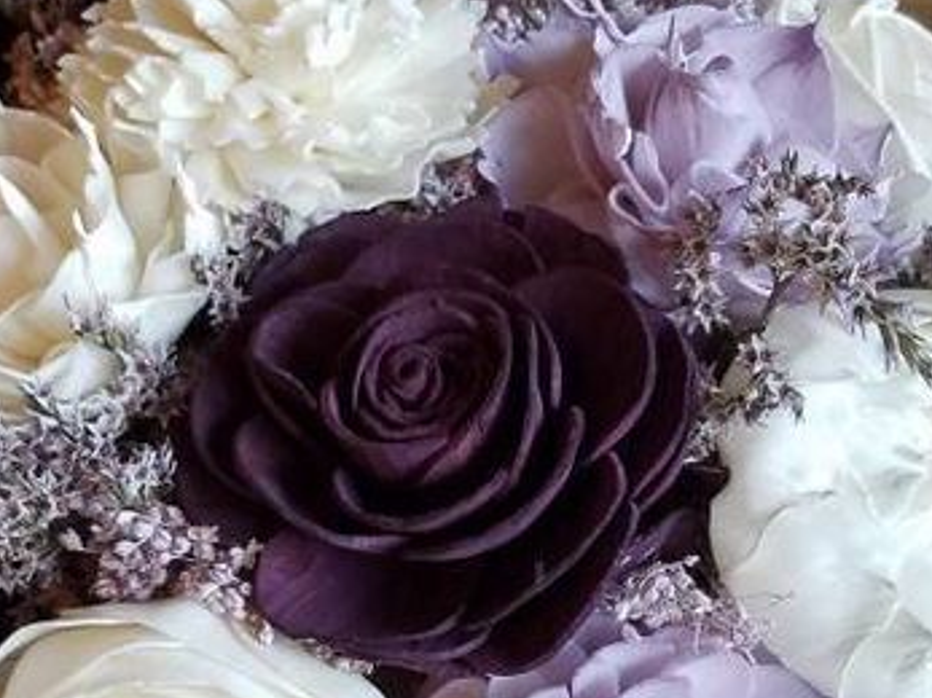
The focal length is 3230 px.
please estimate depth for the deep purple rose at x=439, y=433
I'd say 16.7 inches.
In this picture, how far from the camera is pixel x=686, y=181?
Close to 17.6 inches.
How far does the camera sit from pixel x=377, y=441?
Looks like 16.7 inches.
